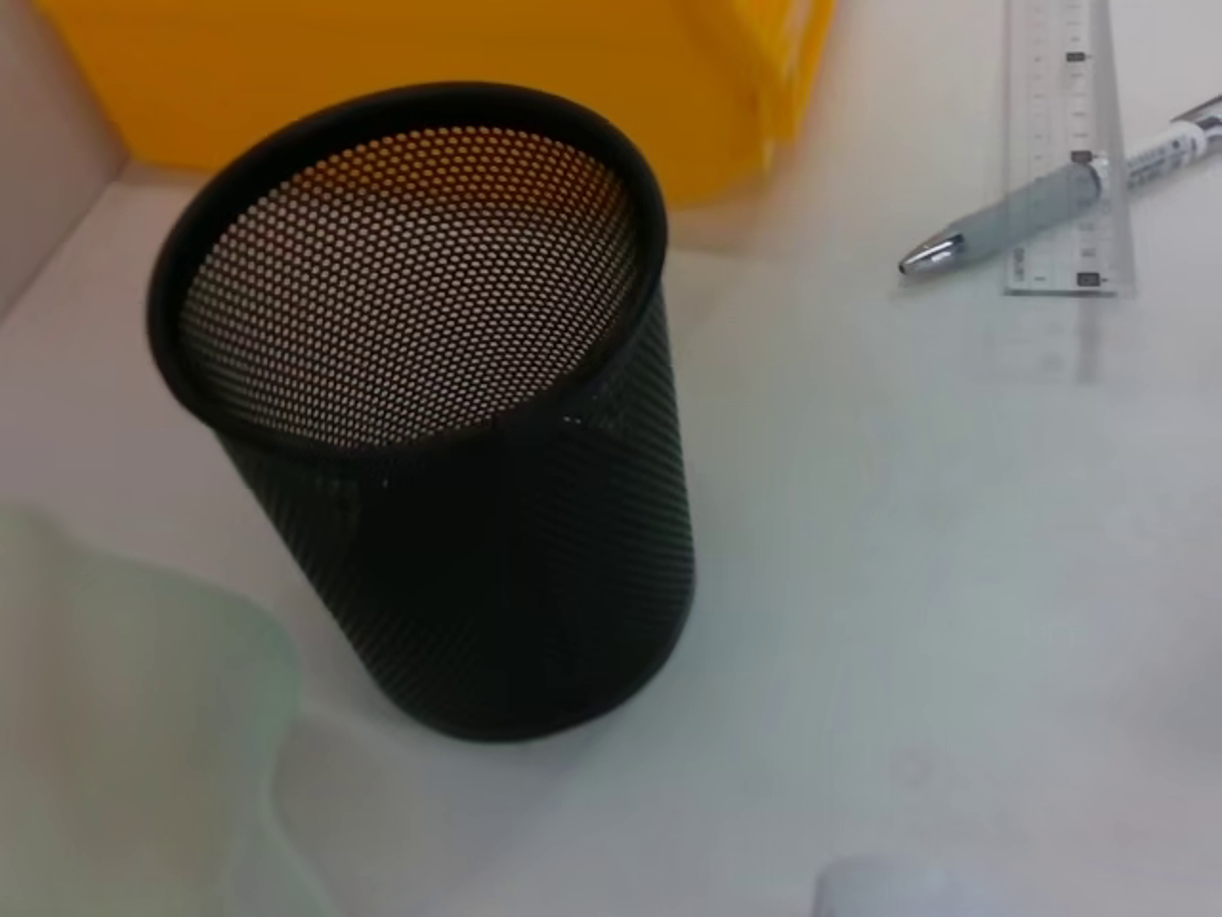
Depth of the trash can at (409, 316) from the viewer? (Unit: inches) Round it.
Close to 9 inches.

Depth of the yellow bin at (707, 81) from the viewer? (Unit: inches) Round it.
Close to 11 inches.

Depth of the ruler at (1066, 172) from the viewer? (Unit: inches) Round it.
Close to 12 inches.

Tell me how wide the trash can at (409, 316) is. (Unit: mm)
74 millimetres

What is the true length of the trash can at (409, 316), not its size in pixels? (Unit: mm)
125 millimetres or so.

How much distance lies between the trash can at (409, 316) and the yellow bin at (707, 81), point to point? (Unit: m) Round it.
It comes to 0.10 metres.

